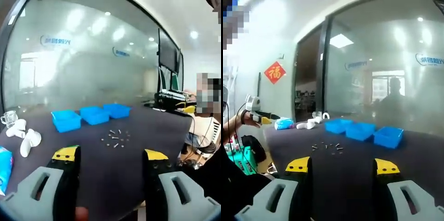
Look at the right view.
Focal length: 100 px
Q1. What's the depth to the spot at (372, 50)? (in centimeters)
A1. Approx. 65.7 cm.

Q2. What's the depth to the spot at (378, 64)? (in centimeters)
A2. Approx. 64.3 cm.

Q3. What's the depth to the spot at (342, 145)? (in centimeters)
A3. Approx. 41.4 cm.

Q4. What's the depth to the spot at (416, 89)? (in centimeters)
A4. Approx. 46.2 cm.

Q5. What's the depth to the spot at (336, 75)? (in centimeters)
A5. Approx. 95.5 cm.

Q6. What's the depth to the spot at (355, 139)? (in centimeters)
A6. Approx. 46.8 cm.

